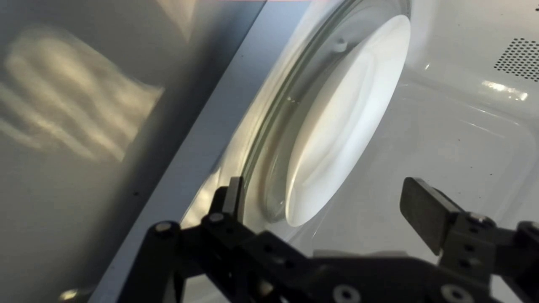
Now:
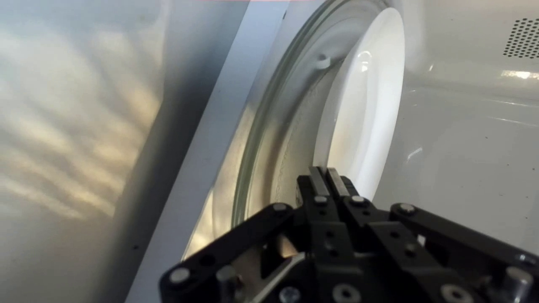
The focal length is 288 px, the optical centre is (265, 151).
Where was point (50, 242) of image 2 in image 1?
[63, 177]
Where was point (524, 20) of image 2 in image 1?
[522, 40]
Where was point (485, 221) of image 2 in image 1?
hidden
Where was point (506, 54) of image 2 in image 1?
[496, 68]
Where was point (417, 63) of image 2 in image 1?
[417, 60]
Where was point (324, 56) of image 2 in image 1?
[342, 40]
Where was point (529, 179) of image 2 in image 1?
[485, 182]
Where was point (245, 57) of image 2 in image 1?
[273, 27]
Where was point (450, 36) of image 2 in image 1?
[452, 40]
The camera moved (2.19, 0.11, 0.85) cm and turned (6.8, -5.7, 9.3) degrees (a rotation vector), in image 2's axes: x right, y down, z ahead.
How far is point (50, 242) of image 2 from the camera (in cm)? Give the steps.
Same point in image 1: (63, 177)
Lens distortion: small
Corrected for the turn = (63, 177) rotated by (-6.8, 5.7, -9.3) degrees = (108, 238)
Disparity in x = 108 - 50 = 58 px
Pixels from centre = 108 - 265 = -157 px
Depth = (focal length × move right - pixels from centre × move ahead) / disparity = (288 × 2.19 - (-157) × 0.85) / 58 = (630.72 - (-133.45)) / 58 = 764.17 / 58 = 13.2 cm
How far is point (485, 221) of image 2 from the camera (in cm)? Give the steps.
Same point in image 1: hidden, so can't triangulate
Depth by eye ≈ 30.9 cm
